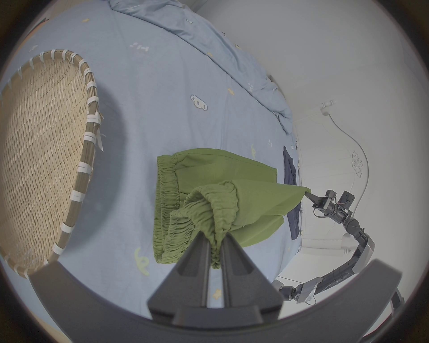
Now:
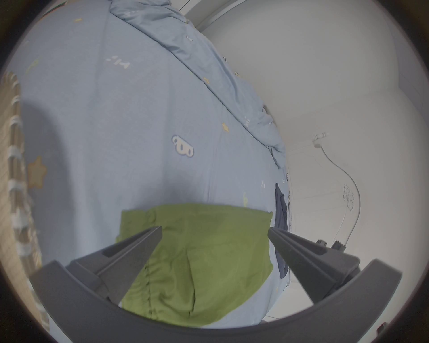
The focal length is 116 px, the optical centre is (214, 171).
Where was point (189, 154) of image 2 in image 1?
[204, 108]
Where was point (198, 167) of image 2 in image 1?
[212, 117]
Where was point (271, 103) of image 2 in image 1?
[277, 73]
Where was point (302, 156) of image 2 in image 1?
[310, 124]
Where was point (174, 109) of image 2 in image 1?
[189, 77]
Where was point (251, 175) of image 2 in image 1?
[258, 132]
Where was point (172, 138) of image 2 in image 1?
[190, 96]
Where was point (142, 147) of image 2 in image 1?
[171, 101]
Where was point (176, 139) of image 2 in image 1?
[193, 97]
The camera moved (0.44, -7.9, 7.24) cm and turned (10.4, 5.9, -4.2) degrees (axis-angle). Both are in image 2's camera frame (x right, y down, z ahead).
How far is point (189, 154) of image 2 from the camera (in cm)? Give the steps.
In image 1: (204, 108)
Lens distortion: too large to triangulate
Estimated depth ≈ 22.3 cm
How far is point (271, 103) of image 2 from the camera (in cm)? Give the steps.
In image 1: (277, 73)
Lens distortion: too large to triangulate
Estimated depth ≈ 130.5 cm
